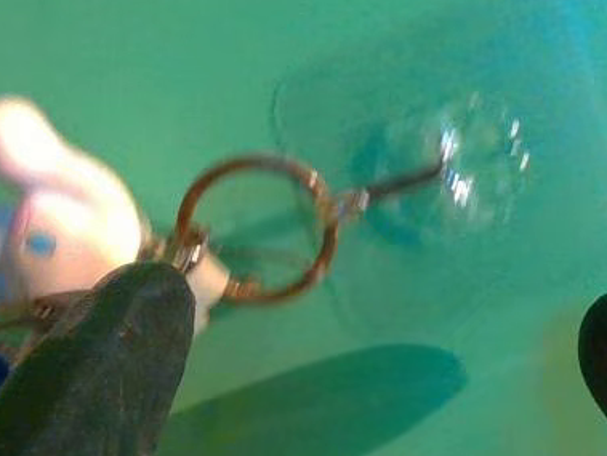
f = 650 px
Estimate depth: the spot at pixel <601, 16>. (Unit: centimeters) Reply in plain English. That's 12.3 centimetres.
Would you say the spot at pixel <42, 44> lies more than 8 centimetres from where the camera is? yes
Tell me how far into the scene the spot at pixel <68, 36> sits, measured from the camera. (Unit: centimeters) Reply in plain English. That's 15.2 centimetres.
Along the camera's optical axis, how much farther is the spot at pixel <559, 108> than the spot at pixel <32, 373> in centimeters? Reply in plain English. Roughly 5.7 centimetres.
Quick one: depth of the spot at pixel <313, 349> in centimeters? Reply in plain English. I'd estimate 13.2 centimetres.
